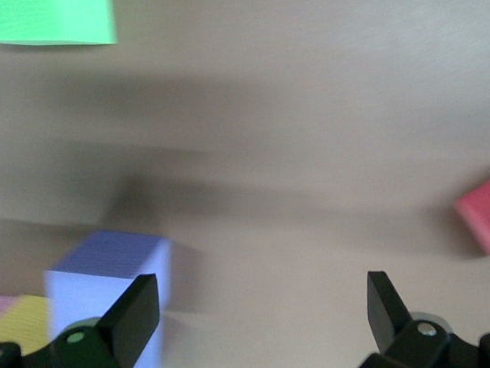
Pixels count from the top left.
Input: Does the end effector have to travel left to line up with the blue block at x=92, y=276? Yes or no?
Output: Yes.
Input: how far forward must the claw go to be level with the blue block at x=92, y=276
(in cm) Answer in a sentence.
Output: Ignoring sideways offset, the blue block at x=92, y=276 is ahead of the fingertips along the gripper's axis by 5.9 cm.
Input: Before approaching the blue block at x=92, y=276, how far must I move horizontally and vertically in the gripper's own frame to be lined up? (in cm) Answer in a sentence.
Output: It's 11.3 cm to the left and 2.8 cm down in the gripper's frame.
